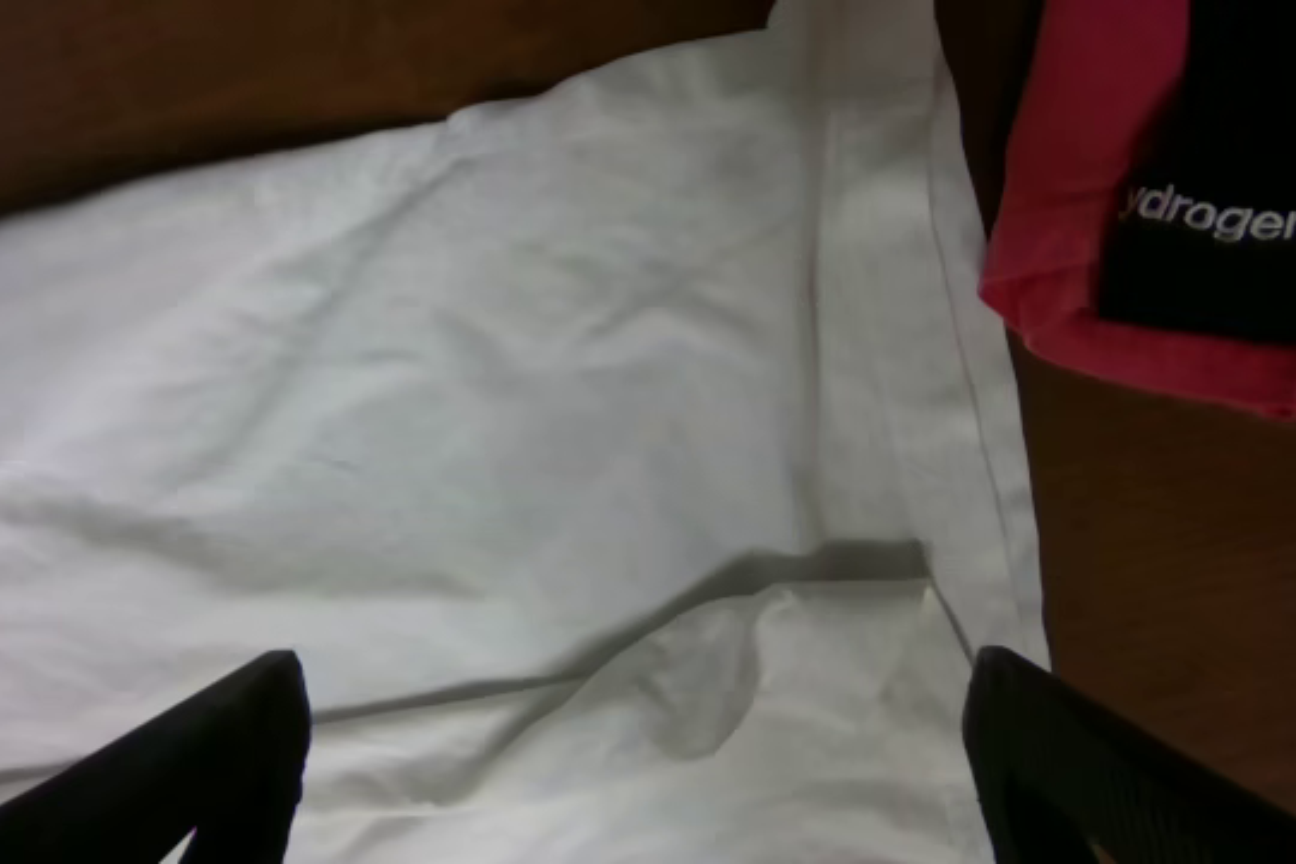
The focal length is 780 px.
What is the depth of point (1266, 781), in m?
0.234
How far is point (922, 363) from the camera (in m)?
0.234
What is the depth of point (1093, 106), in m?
0.205
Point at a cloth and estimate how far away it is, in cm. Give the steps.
Position in the image: (380, 399)
Opposite edges: (390, 133), (457, 695)
Size in the image = √((457 − 390)² + (695 − 133)²) = 566 px
Actual size ≈ 18.9 cm
Depth = focal length × actual size / size in the image = 780 × 18.9 / 566 = 26.0 cm
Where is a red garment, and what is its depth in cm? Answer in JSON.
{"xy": [1110, 51], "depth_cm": 20.3}
